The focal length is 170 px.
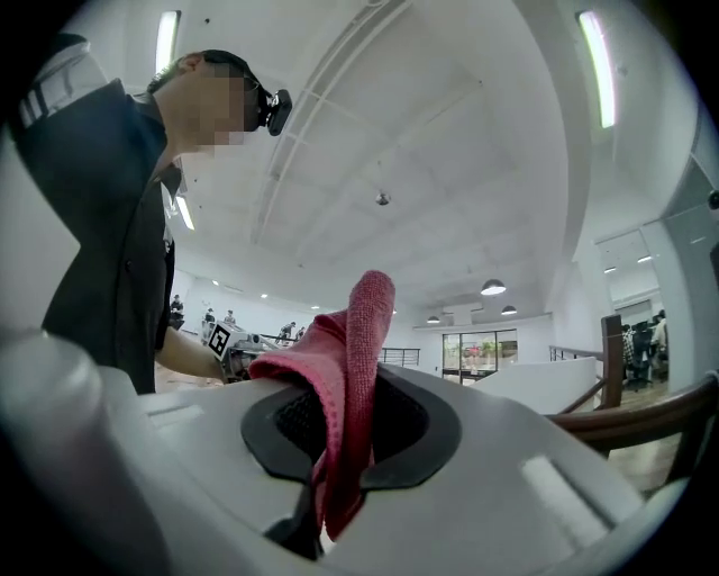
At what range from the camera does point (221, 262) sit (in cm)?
394.7

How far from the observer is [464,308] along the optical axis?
537.8cm

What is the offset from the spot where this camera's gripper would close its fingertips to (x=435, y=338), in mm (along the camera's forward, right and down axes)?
(7232, 3678, 2560)

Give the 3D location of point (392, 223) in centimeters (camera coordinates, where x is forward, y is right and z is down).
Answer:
(339.0, 74.0, -123.7)

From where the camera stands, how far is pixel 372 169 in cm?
230.1

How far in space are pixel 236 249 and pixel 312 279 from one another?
2.436 meters

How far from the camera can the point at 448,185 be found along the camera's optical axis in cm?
234.3

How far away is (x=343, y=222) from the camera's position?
138.47 inches

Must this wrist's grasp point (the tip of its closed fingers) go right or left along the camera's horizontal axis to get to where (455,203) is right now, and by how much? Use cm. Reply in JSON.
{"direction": "right", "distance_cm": 177.5}

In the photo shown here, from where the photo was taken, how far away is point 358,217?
3.344 m

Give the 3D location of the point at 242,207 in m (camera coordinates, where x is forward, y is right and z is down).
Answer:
(3.042, -2.461, -1.602)

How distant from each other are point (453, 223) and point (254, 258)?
5110 mm

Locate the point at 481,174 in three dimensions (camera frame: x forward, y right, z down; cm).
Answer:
(201.3, 192.4, -166.7)

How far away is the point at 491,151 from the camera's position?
1623 mm

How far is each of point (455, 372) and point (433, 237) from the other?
6.111 m

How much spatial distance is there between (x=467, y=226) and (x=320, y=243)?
349.5 centimetres

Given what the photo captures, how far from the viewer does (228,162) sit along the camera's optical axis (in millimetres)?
2075

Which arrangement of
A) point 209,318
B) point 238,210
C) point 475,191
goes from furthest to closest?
point 209,318, point 238,210, point 475,191

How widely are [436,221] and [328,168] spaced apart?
88.84 inches

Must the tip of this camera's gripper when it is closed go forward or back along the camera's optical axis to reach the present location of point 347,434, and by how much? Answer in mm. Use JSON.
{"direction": "back", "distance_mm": 24}

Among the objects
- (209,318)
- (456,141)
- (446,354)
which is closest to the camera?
(456,141)

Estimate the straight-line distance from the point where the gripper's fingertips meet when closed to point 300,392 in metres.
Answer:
0.042

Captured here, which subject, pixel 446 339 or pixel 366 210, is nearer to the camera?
pixel 366 210

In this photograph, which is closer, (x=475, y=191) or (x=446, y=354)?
(x=475, y=191)

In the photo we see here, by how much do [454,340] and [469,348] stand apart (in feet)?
2.466

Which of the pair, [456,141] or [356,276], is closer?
[456,141]

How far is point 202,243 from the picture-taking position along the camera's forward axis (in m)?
3.669
